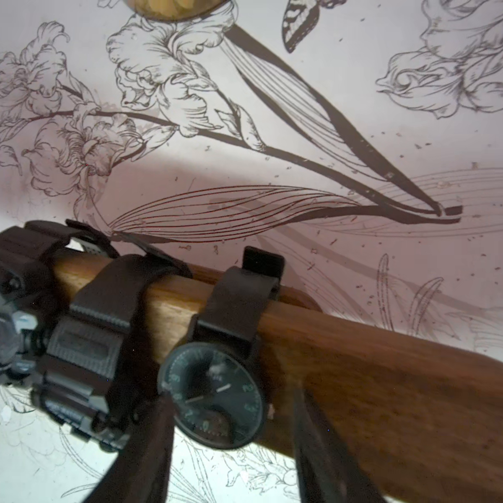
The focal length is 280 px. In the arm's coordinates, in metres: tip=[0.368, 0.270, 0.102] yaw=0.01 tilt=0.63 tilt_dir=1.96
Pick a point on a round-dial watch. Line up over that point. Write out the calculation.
Round-dial watch: at (214, 399)
Spot straight below the gripper: (234, 408)
Offset right in the picture: about -0.007 m
Offset up in the picture: about 0.002 m
Picture right, in the arm's axes = (cos(yaw), sin(yaw)) = (cos(0.01), sin(0.01)) = (1.000, 0.010)
Picture up, in the arm's axes = (-sin(yaw), cos(yaw)) = (-0.010, 1.000)
Move = offset right * picture right + offset up * picture up = -0.007 * (1.000, 0.010) + 0.002 * (-0.010, 1.000) = (-0.007, 0.002) m
New position = tip + move = (0.368, 0.270) + (-0.007, 0.002) = (0.361, 0.272) m
Length of the move = sqrt((-0.007)^2 + 0.002^2) = 0.007 m
Lined up before the move (within 0.02 m)? 0.007 < 0.02, so yes
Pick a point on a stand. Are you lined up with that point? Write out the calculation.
Stand: at (404, 392)
Spot straight below the gripper: (234, 408)
Offset right in the picture: about 0.053 m
Offset up in the picture: about 0.008 m
Picture right, in the arm's axes = (cos(yaw), sin(yaw)) = (cos(0.01), sin(0.01)) = (1.000, 0.010)
Picture up, in the arm's axes = (-sin(yaw), cos(yaw)) = (-0.010, 1.000)
Move = offset right * picture right + offset up * picture up = 0.053 * (1.000, 0.010) + 0.008 * (-0.010, 1.000) = (0.053, 0.009) m
New position = tip + move = (0.368, 0.270) + (0.053, 0.009) = (0.421, 0.279) m
Length of the move = sqrt(0.053^2 + 0.009^2) = 0.054 m
Lined up (within 0.02 m)? 0.054 >= 0.02, so no
